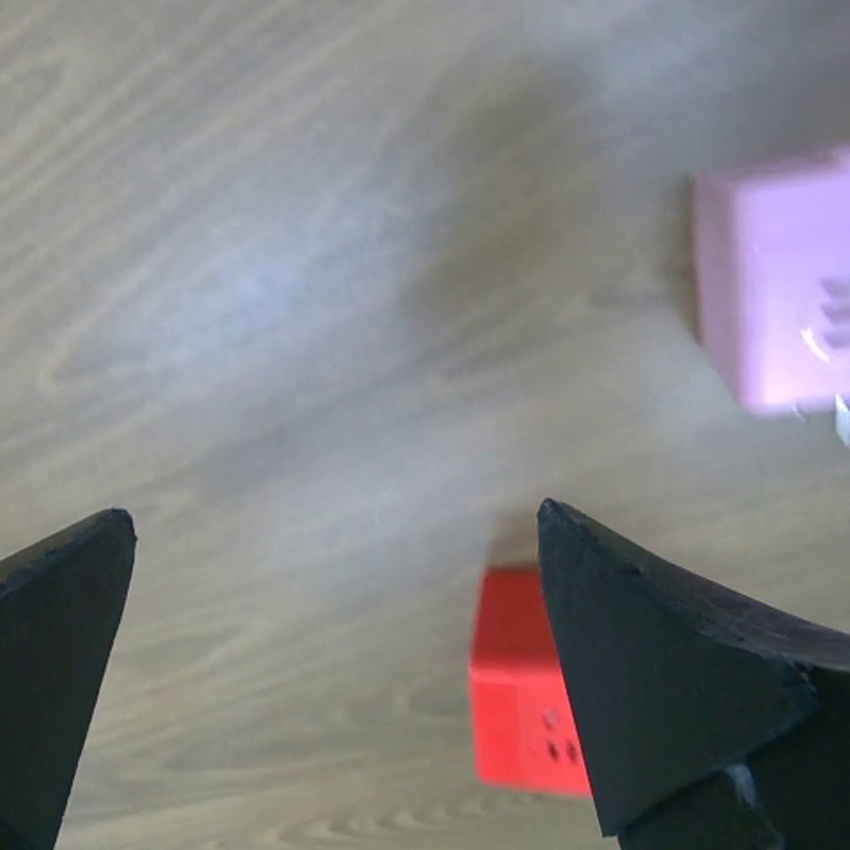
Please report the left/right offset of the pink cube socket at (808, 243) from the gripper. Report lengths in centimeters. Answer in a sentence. To line the gripper up with the pink cube socket at (808, 243), it needs to move 11.4 cm right.
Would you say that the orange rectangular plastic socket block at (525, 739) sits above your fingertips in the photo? No.
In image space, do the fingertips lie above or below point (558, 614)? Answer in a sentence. In the image, the fingertips are above point (558, 614).
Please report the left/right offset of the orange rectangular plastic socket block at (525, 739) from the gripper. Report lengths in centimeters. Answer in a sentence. To line the gripper up with the orange rectangular plastic socket block at (525, 739), it needs to move 6.4 cm right.
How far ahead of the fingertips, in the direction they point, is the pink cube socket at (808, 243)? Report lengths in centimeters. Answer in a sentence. Along where the gripper points, the separation between its tips and the pink cube socket at (808, 243) is 6.0 cm.
